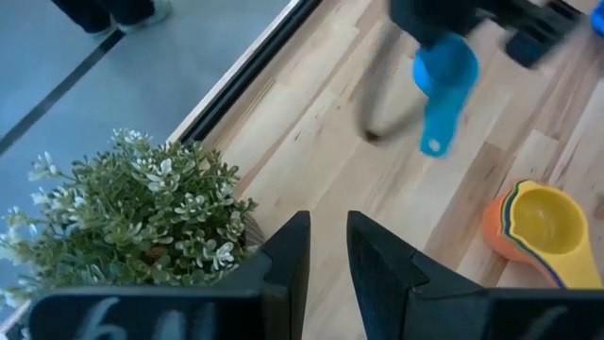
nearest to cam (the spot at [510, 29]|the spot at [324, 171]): spot at [510, 29]
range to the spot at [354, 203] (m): 0.389
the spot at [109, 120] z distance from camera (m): 1.474
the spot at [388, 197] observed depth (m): 0.389
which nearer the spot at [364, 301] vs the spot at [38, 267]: spot at [364, 301]
